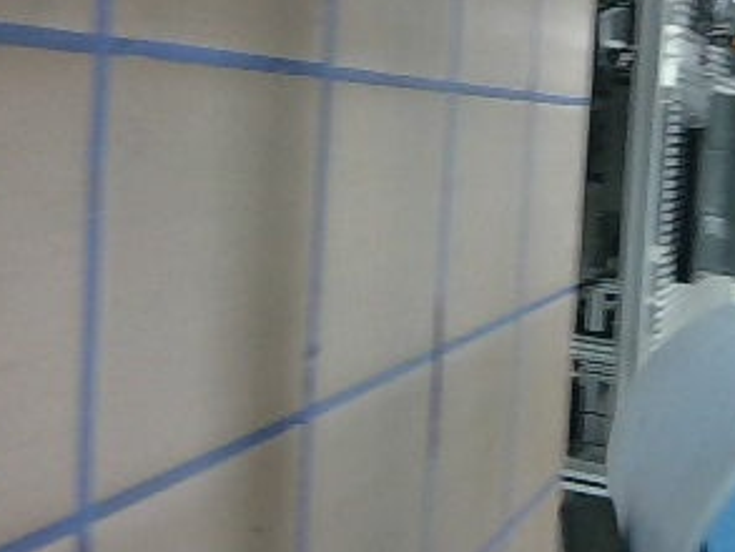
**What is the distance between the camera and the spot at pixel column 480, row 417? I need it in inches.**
The camera is 47.2 inches from the spot at pixel column 480, row 417.

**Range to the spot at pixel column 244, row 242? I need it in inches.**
I'd say 29.6 inches.

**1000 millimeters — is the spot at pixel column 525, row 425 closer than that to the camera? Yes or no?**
No.

